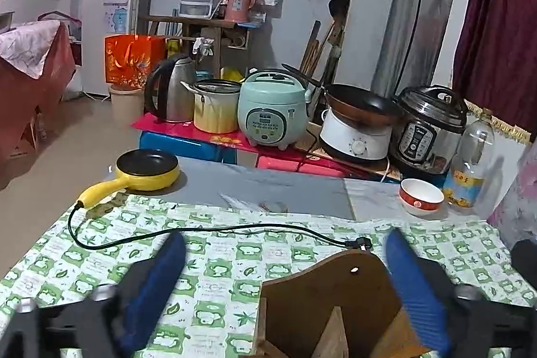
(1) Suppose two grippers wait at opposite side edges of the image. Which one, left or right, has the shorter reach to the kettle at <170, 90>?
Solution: left
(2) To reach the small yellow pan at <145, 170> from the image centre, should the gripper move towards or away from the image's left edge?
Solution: towards
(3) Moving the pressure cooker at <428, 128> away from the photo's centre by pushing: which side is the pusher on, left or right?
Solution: left
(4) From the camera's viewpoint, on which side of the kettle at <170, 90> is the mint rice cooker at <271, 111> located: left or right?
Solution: right
